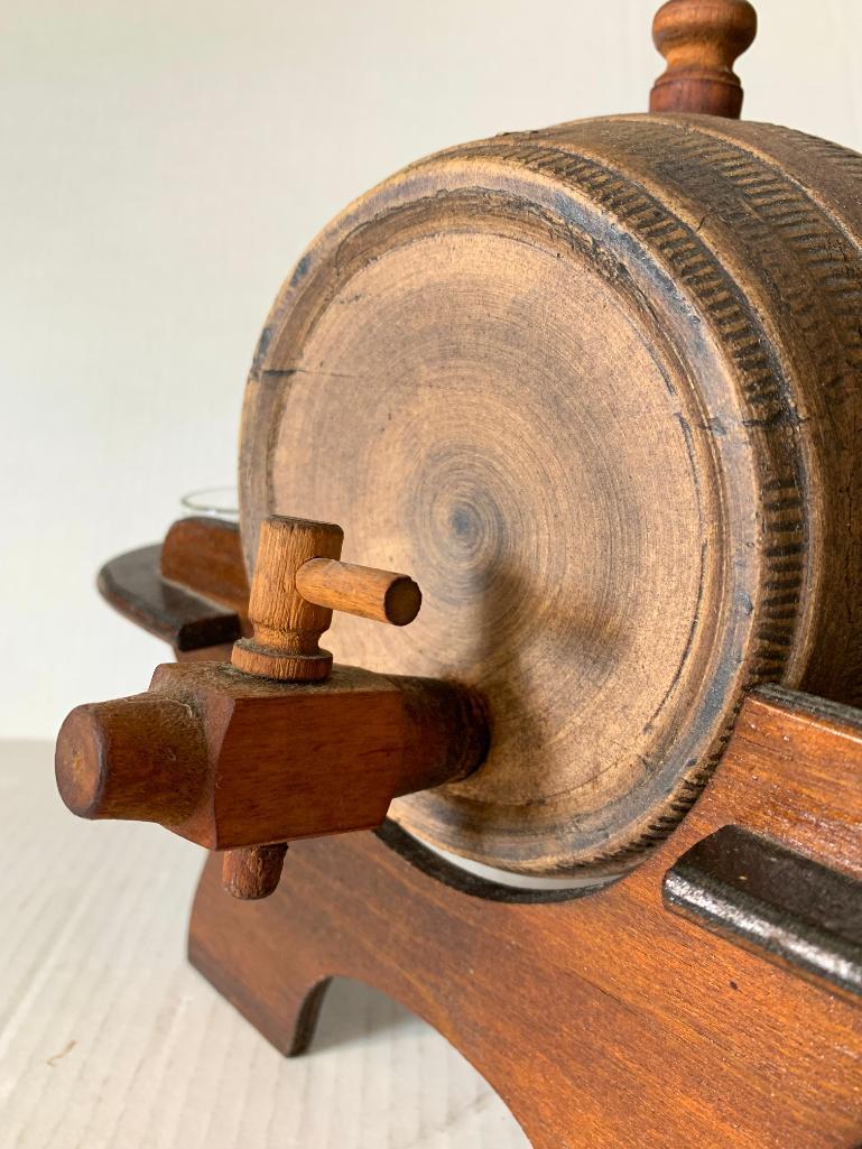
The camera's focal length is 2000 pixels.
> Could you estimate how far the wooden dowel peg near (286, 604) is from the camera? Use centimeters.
35.8 centimeters
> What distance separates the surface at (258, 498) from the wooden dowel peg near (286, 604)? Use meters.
0.074 meters
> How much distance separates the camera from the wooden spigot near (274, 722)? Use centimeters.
34.5 centimeters
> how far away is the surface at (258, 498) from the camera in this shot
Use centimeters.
42.8 centimeters
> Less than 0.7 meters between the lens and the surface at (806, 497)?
Yep
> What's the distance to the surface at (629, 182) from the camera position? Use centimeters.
34.4 centimeters
